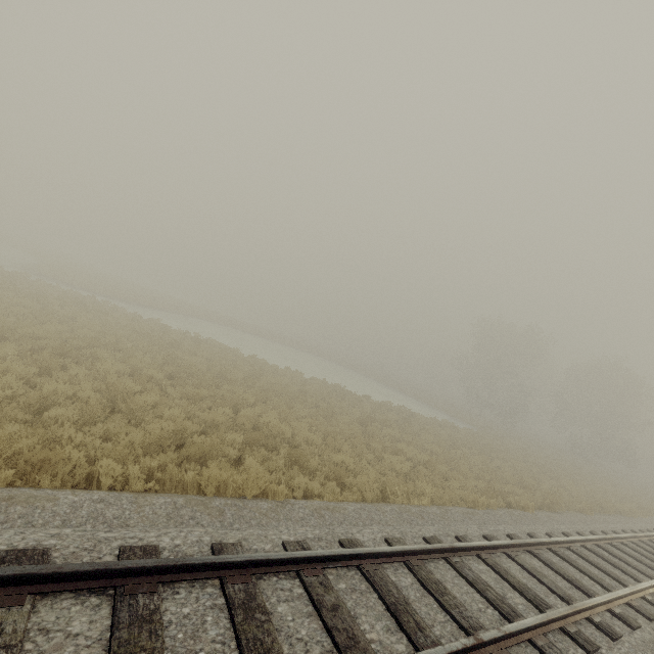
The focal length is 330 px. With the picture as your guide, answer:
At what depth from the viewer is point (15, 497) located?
417cm

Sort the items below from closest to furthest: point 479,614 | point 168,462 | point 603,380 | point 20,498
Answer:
1. point 20,498
2. point 479,614
3. point 168,462
4. point 603,380

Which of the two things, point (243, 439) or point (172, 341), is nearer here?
point (243, 439)

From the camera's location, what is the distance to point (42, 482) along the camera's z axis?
4.65m

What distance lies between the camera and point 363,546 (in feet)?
18.0

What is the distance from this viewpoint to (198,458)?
25.4 ft

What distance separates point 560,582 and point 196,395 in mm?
10270

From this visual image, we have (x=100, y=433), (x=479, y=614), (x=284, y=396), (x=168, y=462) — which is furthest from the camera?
(x=284, y=396)

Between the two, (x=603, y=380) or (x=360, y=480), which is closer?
(x=360, y=480)

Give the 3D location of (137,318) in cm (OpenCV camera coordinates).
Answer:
(-1229, -56, 2120)

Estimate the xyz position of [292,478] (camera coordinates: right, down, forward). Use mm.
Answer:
(-849, 3763, 8109)

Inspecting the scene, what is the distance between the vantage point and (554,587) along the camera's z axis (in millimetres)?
6492

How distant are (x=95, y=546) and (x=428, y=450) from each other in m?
14.7

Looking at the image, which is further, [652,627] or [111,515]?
[652,627]

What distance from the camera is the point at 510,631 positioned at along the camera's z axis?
451 centimetres

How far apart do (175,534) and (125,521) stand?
2.41 ft

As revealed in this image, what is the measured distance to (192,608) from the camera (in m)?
3.43

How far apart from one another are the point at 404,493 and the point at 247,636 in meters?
6.89

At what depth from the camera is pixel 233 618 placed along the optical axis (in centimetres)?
343
